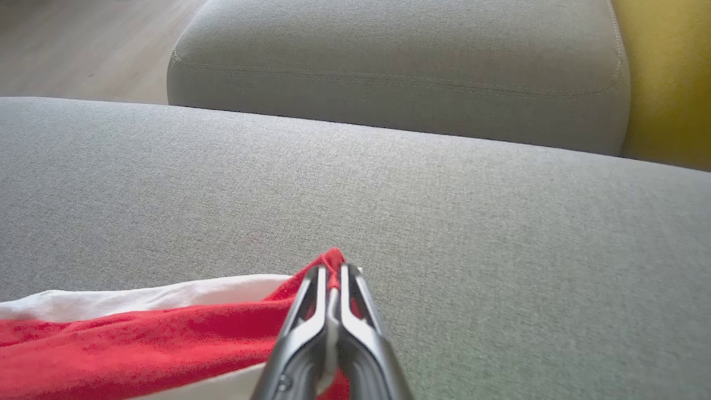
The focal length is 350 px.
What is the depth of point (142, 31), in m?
1.258
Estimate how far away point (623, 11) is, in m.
0.427
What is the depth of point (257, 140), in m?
0.275
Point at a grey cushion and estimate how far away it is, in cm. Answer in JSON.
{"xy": [398, 51], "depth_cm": 37.3}
